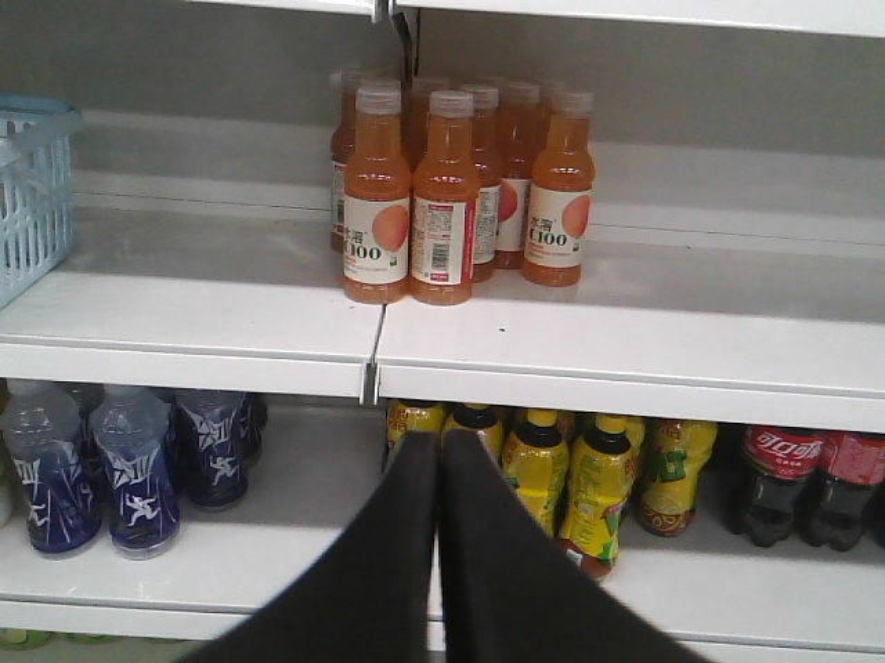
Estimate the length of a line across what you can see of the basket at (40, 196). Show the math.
True size ~ 17.9 cm
Endpoints: (40, 98), (40, 276)
Size in pixels = 276 - 98 = 178 px
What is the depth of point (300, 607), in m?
0.067
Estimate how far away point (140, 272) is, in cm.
68.8
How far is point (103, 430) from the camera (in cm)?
68.1
